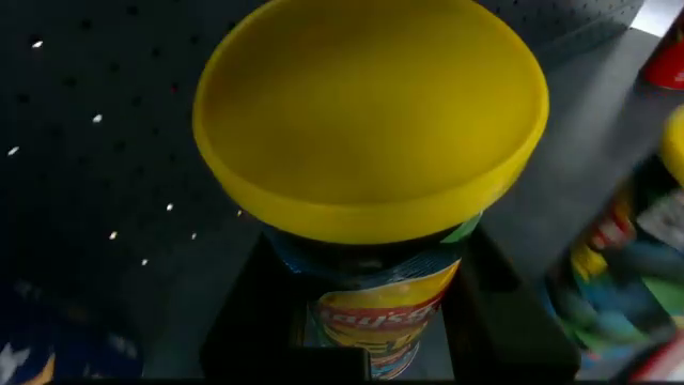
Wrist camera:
Query: Depth reading at pixel x=156, y=208?
Result: 31.9 cm.
Query: Estimate how far from the lens pixel x=135, y=308 is.
Result: The depth is 34.6 cm.
Query: Please determine how far apart pixel x=577, y=136 and pixel x=589, y=35 are.
Result: ~20.6 cm
